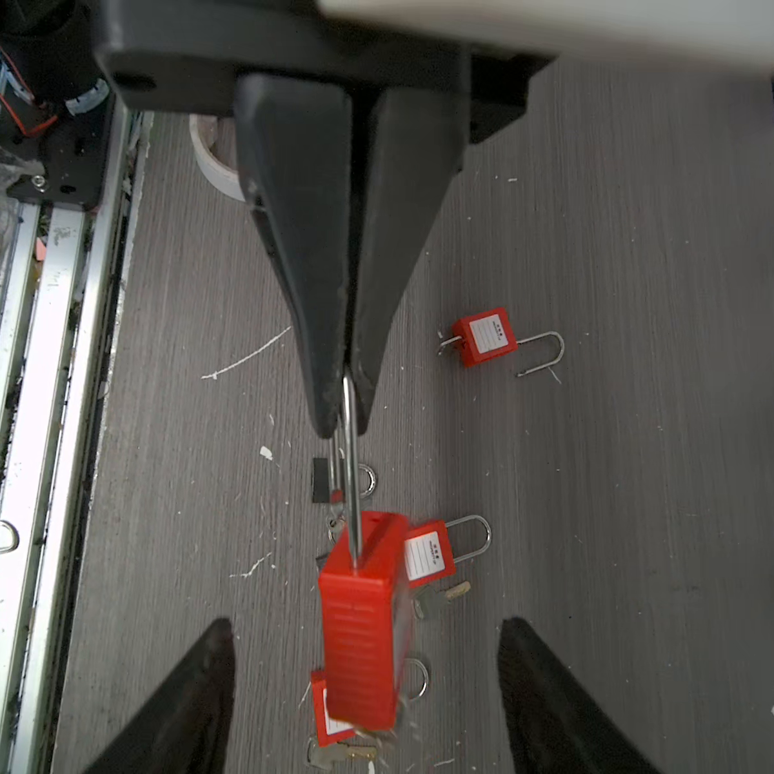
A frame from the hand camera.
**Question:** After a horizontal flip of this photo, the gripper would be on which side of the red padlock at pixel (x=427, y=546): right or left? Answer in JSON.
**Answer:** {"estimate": "right"}

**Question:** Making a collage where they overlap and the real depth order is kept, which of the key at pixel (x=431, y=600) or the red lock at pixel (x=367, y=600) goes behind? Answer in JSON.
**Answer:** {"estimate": "the key"}

